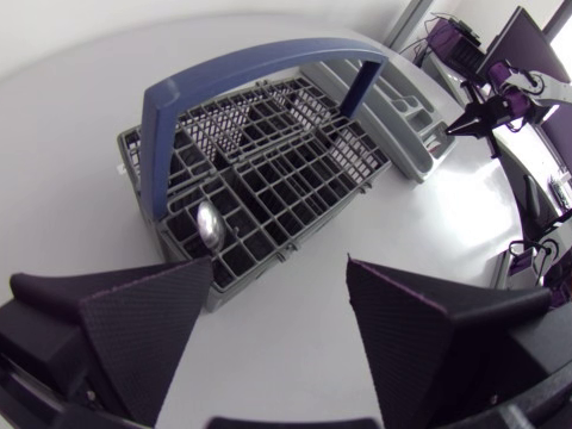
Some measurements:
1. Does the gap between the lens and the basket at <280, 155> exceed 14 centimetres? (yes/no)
Yes.
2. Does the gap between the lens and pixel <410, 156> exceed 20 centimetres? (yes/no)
Yes.
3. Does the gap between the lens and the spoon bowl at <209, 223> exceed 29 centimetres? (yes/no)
No.
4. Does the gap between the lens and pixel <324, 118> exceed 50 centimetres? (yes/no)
No.
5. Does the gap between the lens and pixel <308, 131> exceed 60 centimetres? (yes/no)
No.
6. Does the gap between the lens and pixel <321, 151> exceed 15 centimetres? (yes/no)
Yes.
